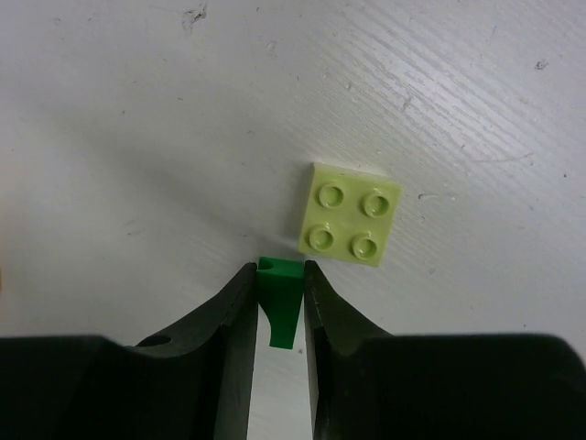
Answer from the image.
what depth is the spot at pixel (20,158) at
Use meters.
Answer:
Maybe 0.144 m.
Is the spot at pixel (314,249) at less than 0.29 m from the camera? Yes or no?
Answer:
yes
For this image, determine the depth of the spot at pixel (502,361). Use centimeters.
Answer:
Depth: 3.2 cm.
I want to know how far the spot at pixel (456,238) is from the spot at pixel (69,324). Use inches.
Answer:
It's about 7.0 in.
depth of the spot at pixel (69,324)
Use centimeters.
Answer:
About 16.5 cm.
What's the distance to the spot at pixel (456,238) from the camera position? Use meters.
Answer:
Looks like 0.151 m.
